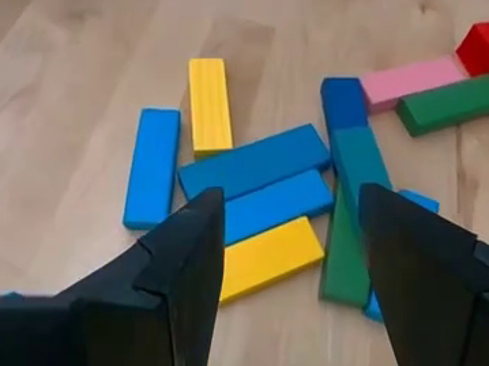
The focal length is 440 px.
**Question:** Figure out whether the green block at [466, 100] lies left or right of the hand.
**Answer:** right

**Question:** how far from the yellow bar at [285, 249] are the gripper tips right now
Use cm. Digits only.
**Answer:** 13.4

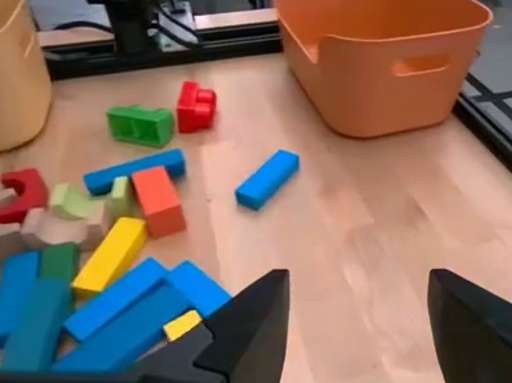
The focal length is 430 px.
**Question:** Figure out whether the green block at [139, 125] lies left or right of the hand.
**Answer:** left

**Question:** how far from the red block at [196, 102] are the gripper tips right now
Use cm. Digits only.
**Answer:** 42.9

